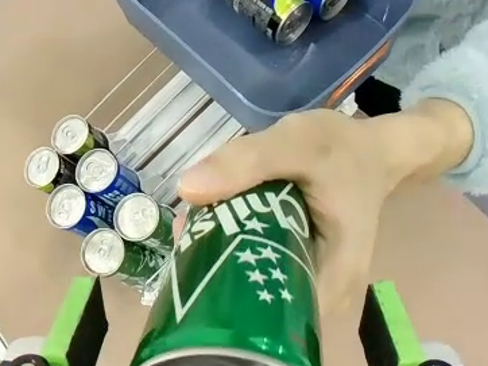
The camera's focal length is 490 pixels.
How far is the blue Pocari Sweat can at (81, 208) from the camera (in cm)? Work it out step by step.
True span ~ 4.3 cm
Edge pixels: (75, 231), (85, 194)
Span in the image = sqrt((85 - 75)**2 + (231 - 194)**2) = 38 px
Distance = focal length * true span / span in the image = 490 * 4.3 / 38 = 55.4 cm
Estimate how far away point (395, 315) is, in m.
0.118
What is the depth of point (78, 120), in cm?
58.4
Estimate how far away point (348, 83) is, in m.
0.392
